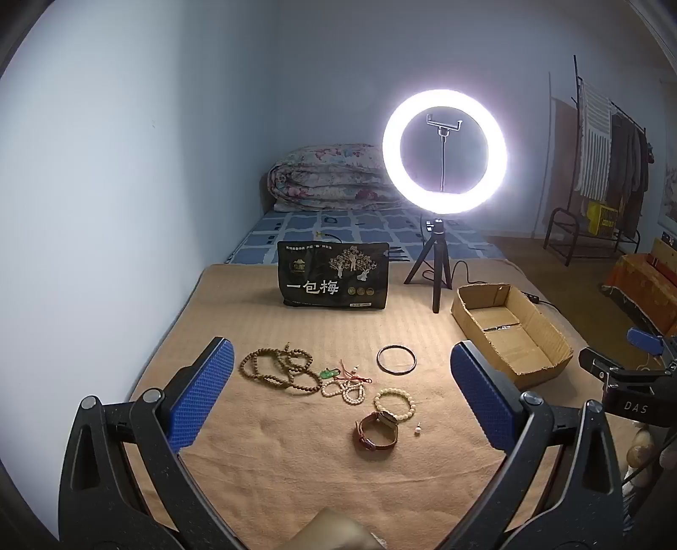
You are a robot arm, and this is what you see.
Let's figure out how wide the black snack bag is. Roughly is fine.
14 cm or so.

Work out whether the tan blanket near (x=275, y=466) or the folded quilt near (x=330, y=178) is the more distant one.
The more distant is the folded quilt.

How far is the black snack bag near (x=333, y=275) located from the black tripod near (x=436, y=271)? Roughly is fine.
My estimate is 23 cm.

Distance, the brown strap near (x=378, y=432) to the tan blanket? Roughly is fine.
~15 cm

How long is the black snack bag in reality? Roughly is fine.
It's 24 cm long.

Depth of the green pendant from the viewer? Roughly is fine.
It's 41 cm away.

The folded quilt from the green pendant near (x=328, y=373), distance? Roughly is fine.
102 cm

